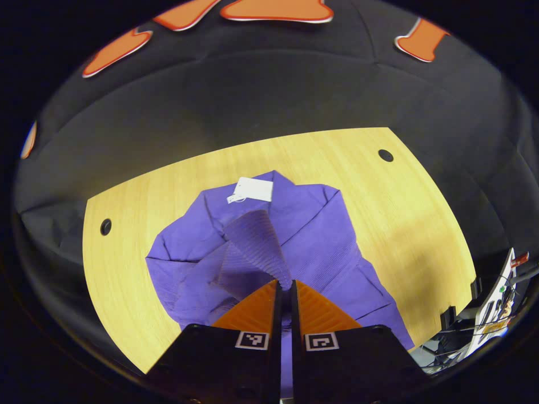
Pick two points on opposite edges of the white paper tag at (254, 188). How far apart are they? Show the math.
Actual span ≈ 9.1 cm
Edges: (234, 190), (272, 188)
Span in pixels = √((272 - 234)² + (190 - 188)²) = 38 px
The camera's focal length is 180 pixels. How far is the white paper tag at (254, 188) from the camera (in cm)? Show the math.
Depth = focal length · actual span / span in pixels = 180 · 9.1 / 38 = 43.1 cm
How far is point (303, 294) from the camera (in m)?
0.119
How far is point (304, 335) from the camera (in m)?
0.067
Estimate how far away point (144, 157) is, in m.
0.345
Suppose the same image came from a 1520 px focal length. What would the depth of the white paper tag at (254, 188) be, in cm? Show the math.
Depth = focal length · actual span / span in pixels = 1520 · 9.1 / 38 = 364.0 cm
